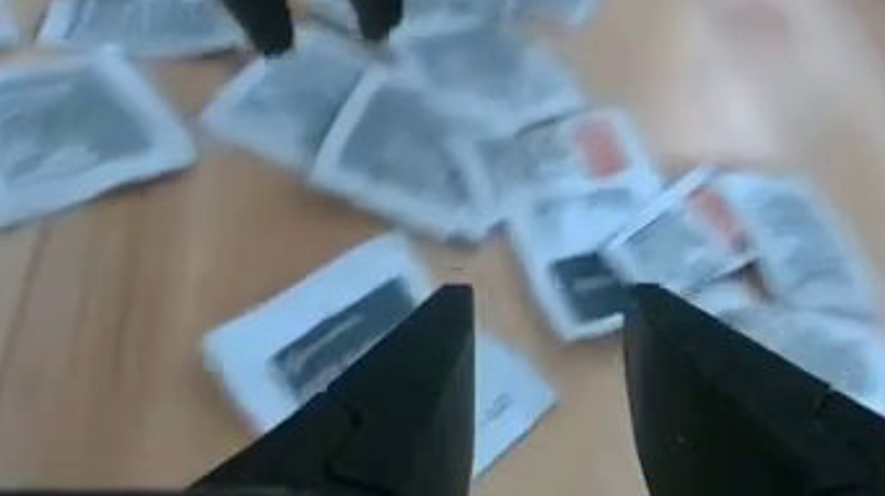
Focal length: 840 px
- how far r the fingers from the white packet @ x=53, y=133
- 0.158 m
